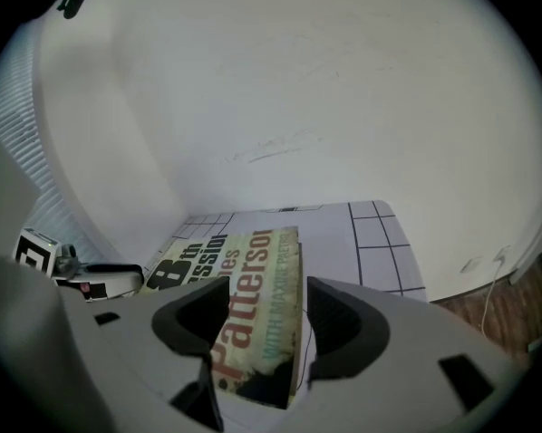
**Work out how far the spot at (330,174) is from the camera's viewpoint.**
244 mm or so.

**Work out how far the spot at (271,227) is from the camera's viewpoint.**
285 mm or so.

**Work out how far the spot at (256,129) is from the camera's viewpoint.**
232 mm or so.

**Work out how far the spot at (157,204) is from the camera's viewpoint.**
371 mm or so.

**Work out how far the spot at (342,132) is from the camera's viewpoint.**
192 mm or so.

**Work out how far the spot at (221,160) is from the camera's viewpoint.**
297 mm or so.

